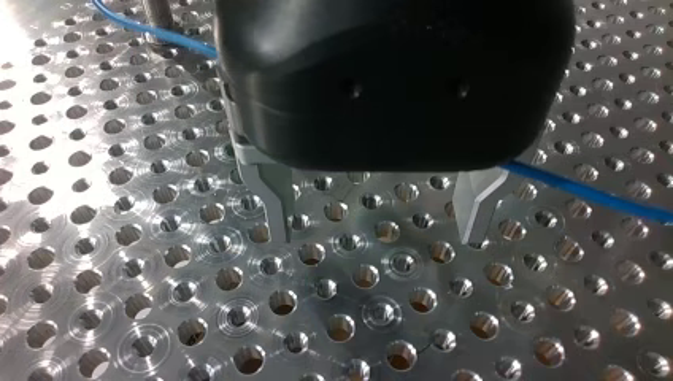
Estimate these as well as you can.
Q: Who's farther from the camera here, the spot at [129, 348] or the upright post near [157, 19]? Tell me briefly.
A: Farther: the upright post near [157, 19]
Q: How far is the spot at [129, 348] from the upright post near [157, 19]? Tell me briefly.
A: Looks like 0.154 m.
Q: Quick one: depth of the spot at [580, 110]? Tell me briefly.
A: About 0.213 m from the camera.
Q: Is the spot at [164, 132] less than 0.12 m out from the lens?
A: No.
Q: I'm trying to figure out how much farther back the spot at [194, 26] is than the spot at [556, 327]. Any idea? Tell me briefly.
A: About 0.093 m.
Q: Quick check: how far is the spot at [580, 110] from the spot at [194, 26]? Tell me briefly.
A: ~0.188 m
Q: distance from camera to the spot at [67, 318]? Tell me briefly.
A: Looks like 0.150 m.
